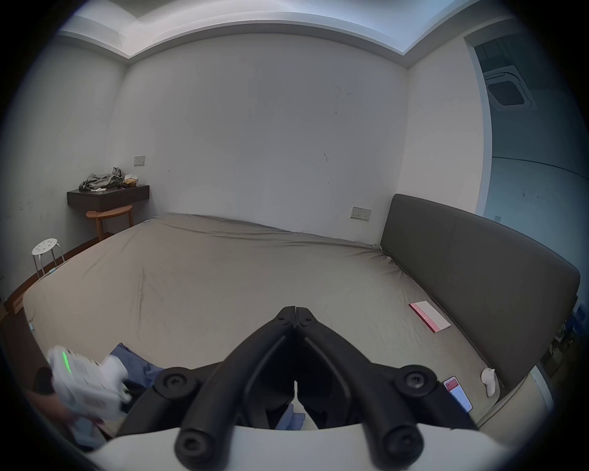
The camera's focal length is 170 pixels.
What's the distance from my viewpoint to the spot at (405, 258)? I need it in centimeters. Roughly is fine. 106 cm
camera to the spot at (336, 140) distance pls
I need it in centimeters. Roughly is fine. 122 cm
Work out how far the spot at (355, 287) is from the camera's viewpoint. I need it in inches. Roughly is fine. 31 in
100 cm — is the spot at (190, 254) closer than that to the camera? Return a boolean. True
